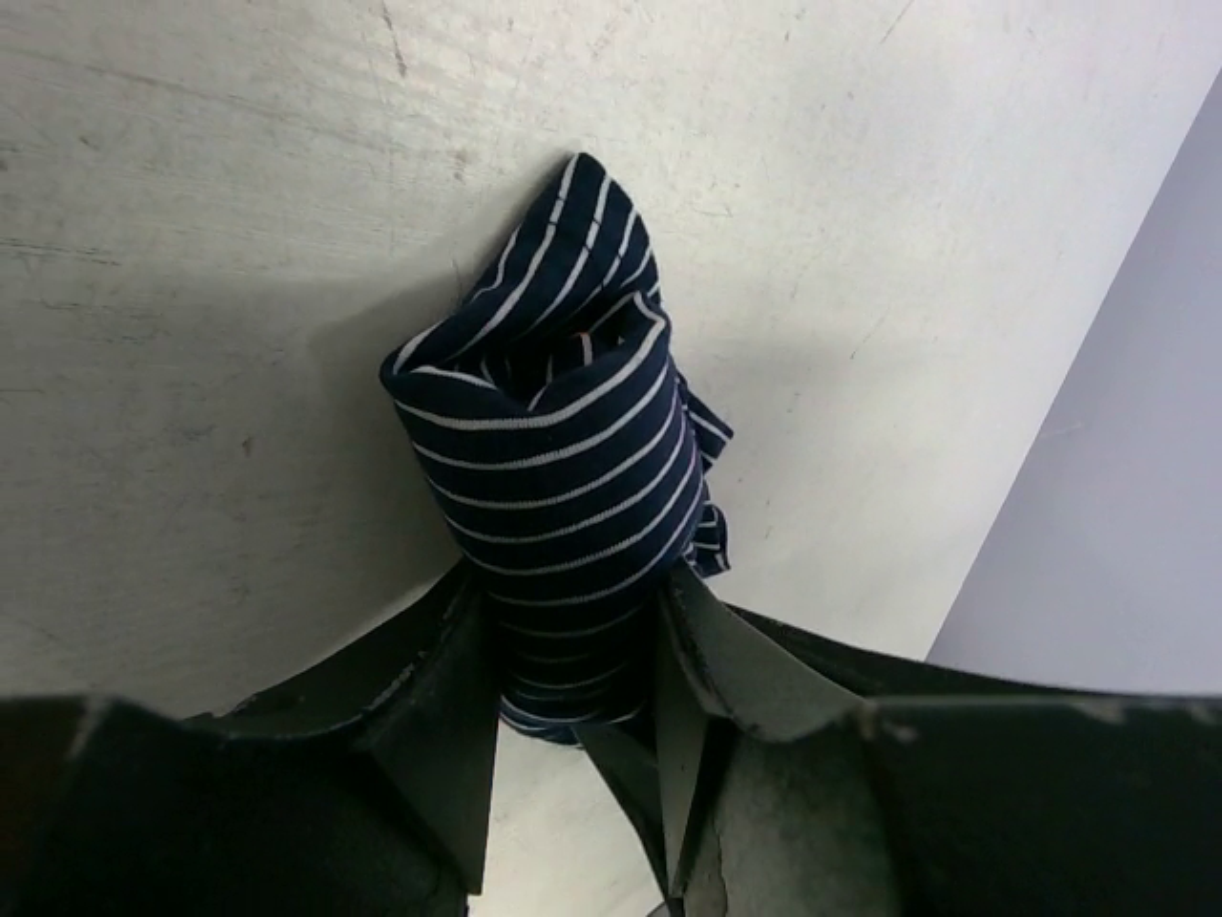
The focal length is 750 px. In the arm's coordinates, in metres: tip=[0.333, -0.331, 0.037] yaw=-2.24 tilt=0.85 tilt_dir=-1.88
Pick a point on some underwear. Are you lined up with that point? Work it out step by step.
Underwear: at (554, 459)
Spot straight below the gripper: (511, 506)
Gap right in the picture ≈ -0.018 m (as if seen from straight overhead; perspective puts the point's pixel right of the landing spot)
Gap up in the picture ≈ 0.039 m
Picture right, in the arm's axes = (cos(yaw), sin(yaw)) = (cos(-2.24), sin(-2.24)) = (-0.620, -0.784)
Picture up, in the arm's axes = (-sin(yaw), cos(yaw)) = (0.784, -0.620)
Move = gap right × picture right + gap up × picture up = -0.018 × (-0.620, -0.784) + 0.039 × (0.784, -0.620) = (0.042, -0.010) m
New position = tip + move = (0.333, -0.331) + (0.042, -0.010) = (0.375, -0.341) m
Distance to move = √(0.042² + (-0.010)²) = 0.043 m
Lined up (within 0.02 m)? 0.043 ≥ 0.02, so no
